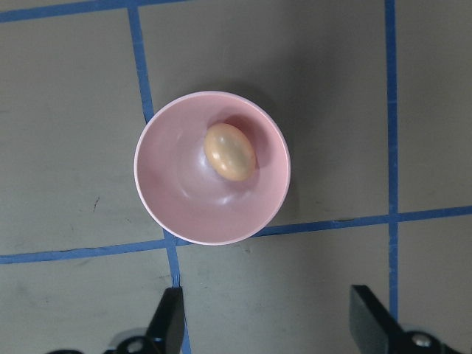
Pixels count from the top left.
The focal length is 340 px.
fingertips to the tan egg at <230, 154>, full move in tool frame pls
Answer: left by 21 millimetres / up by 62 millimetres / forward by 157 millimetres
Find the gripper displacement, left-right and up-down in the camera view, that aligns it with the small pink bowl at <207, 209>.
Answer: left by 44 millimetres / up by 6 millimetres
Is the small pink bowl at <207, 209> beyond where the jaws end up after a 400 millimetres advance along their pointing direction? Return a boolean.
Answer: false
